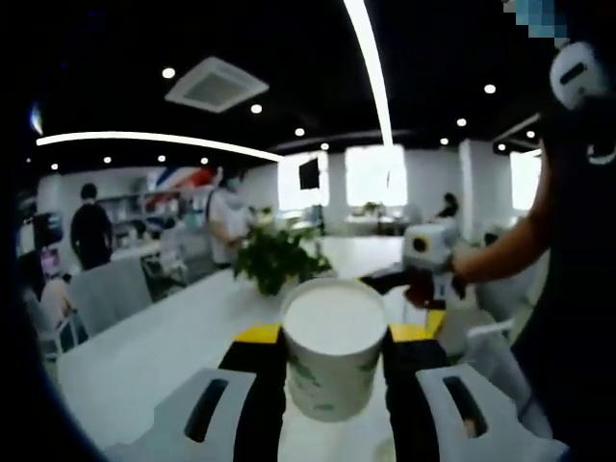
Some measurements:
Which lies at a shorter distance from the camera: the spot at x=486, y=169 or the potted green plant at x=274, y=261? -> the potted green plant at x=274, y=261
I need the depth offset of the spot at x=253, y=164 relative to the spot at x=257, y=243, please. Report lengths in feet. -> ~18.2 feet
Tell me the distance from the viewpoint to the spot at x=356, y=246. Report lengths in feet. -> ~5.5 feet
